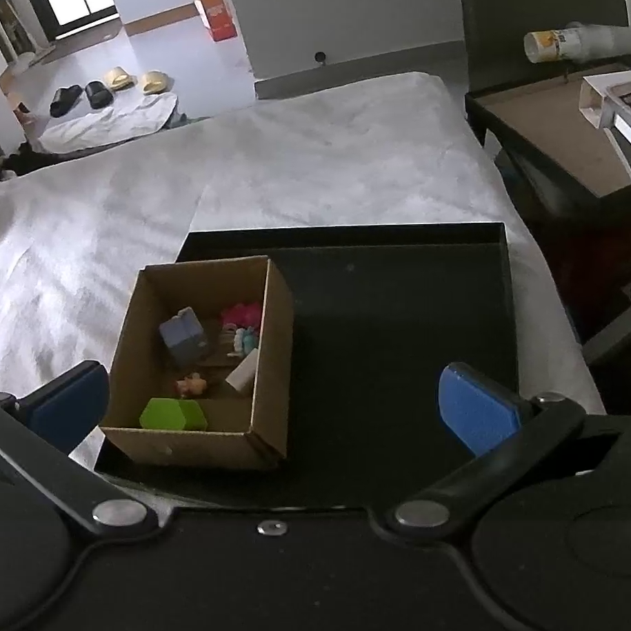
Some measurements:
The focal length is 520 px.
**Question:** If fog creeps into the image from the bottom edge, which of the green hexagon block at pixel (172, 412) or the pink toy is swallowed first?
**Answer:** the green hexagon block

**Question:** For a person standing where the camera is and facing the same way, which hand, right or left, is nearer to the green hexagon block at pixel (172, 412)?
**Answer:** left

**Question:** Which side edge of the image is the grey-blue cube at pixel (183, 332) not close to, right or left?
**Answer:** right

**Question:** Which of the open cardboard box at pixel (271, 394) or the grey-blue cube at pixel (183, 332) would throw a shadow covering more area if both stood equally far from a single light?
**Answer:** the open cardboard box

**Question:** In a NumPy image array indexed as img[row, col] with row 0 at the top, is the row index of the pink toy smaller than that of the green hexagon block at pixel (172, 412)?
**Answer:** yes

